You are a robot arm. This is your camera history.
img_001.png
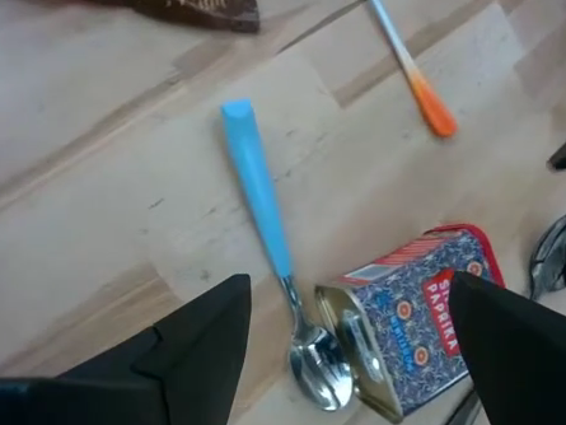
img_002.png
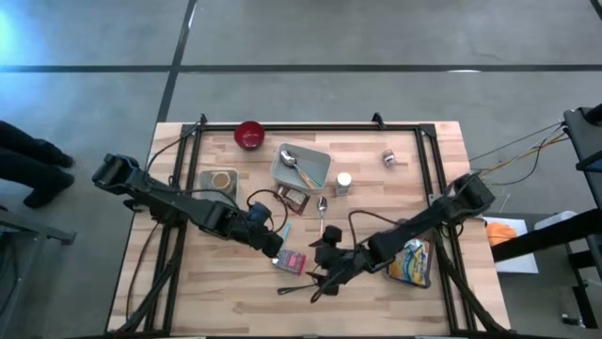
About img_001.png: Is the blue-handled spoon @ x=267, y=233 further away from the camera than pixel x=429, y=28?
Nope.
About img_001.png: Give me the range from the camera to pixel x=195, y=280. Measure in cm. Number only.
19.5
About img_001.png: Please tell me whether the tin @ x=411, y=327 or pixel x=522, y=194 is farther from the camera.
pixel x=522, y=194
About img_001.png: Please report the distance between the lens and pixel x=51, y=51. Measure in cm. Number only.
18.5
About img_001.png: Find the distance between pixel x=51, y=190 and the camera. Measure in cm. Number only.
18.0
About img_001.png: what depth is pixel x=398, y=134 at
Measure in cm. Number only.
23.9
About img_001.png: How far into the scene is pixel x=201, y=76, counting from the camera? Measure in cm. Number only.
20.4
